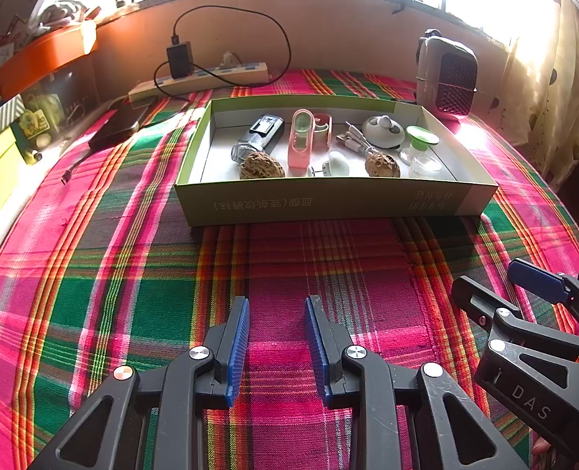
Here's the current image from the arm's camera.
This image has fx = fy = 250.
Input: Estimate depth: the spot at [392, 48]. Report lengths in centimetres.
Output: The camera is 42.4 cm from the spot at [392, 48].
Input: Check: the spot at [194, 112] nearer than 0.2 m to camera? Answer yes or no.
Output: no
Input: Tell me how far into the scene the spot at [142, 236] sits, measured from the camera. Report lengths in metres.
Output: 0.157 m.
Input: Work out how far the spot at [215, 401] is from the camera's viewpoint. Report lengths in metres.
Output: 0.062 m from the camera.
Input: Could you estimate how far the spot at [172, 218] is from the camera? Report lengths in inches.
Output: About 6.6 in.
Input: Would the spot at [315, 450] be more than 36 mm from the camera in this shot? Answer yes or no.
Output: yes
